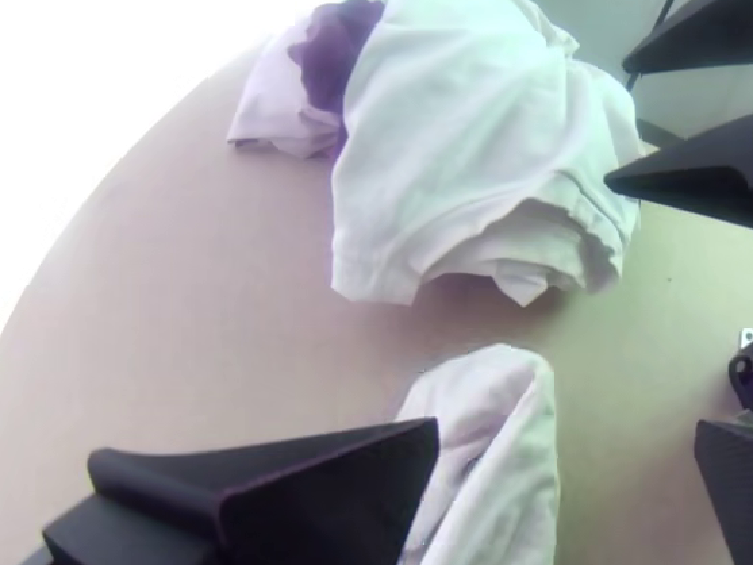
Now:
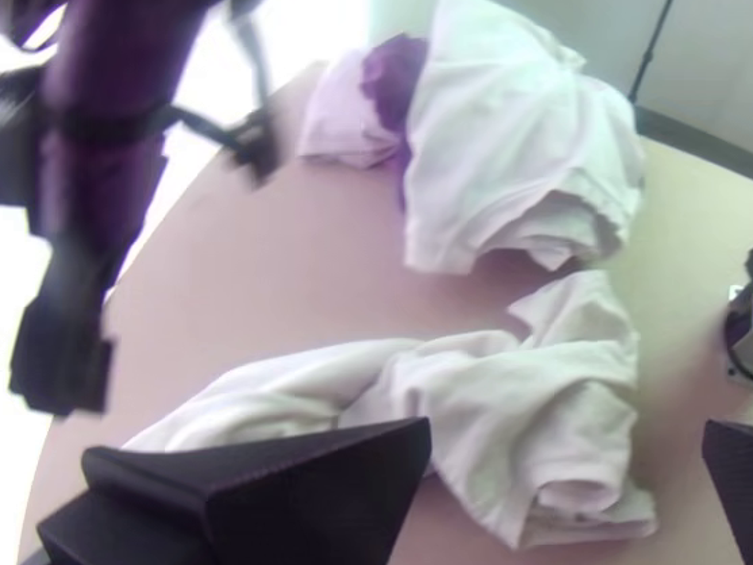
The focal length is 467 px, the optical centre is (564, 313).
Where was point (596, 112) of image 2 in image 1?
[591, 101]
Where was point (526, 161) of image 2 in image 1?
[495, 158]
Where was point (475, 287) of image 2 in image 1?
[422, 324]
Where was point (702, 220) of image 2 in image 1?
[709, 245]
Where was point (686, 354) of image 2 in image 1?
[686, 412]
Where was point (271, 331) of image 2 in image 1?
[170, 363]
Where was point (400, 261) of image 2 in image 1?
[328, 284]
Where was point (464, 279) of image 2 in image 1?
[405, 312]
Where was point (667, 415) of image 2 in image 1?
[661, 498]
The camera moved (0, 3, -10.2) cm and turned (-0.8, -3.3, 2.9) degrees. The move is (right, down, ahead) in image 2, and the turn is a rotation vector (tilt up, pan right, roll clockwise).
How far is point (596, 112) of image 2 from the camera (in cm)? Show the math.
Match in image 1: (591, 101)
Lens distortion: too large to triangulate
Depth ≈ 42.1 cm
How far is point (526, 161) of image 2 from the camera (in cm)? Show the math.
Match in image 1: (495, 158)
Lens distortion: too large to triangulate
Depth ≈ 38.6 cm
